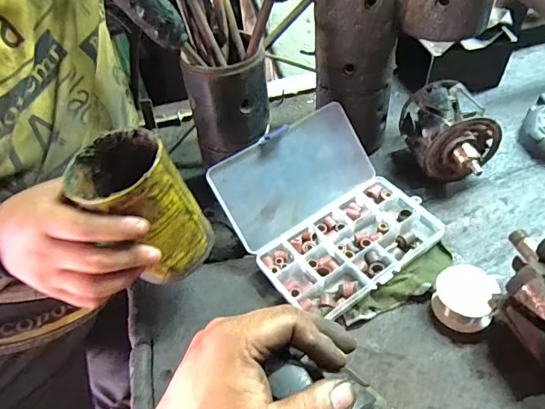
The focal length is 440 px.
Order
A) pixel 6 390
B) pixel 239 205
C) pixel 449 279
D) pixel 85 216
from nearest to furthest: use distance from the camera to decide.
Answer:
1. pixel 85 216
2. pixel 449 279
3. pixel 239 205
4. pixel 6 390

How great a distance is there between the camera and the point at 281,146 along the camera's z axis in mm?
475

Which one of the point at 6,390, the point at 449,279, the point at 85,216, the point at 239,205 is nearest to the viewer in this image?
the point at 85,216

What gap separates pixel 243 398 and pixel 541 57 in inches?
27.65

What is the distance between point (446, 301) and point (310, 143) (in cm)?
21.3

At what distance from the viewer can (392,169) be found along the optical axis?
0.54m

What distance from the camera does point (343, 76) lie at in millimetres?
475

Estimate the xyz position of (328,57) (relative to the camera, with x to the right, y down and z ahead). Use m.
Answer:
(0.061, -0.158, 0.474)

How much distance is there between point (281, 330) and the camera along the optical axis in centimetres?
27.4

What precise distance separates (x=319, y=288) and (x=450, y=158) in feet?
0.69

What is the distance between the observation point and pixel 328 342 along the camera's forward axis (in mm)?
285

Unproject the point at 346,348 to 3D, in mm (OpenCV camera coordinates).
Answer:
(52, 101, 310)

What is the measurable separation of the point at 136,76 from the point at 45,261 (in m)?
0.35

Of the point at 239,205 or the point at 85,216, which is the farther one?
the point at 239,205

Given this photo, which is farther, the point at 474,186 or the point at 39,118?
the point at 474,186

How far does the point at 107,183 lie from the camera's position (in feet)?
1.20

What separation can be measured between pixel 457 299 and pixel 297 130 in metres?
0.23

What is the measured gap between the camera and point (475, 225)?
0.47 metres

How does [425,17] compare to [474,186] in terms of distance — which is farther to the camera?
[474,186]

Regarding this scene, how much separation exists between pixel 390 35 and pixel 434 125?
105 mm

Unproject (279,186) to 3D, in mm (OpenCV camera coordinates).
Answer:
(8, -20, 471)

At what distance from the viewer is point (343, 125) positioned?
19.60 inches

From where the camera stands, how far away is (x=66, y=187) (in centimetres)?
32.1
